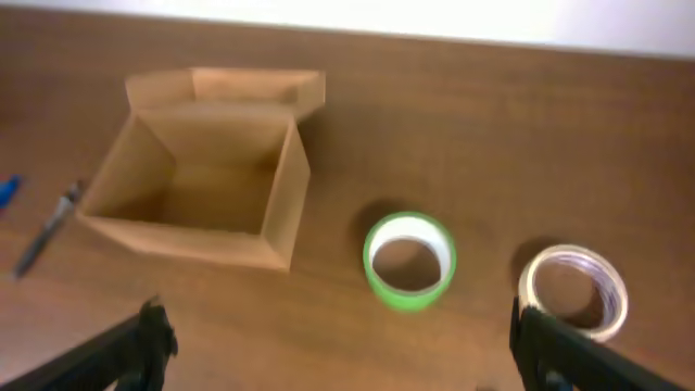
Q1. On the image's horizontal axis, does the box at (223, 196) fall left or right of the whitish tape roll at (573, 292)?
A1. left

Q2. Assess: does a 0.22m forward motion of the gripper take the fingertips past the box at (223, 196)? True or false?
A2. false

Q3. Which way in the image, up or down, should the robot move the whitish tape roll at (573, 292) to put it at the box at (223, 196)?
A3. up

